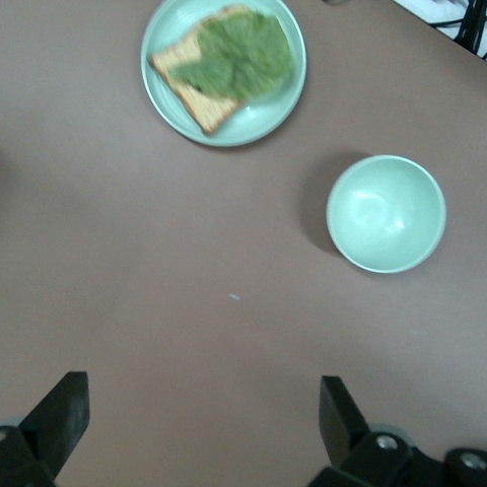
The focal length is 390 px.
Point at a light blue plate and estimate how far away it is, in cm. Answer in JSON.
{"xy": [176, 17], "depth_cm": 48.0}
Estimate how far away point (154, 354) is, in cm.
52.1
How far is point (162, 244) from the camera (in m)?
0.51
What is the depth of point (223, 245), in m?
0.51
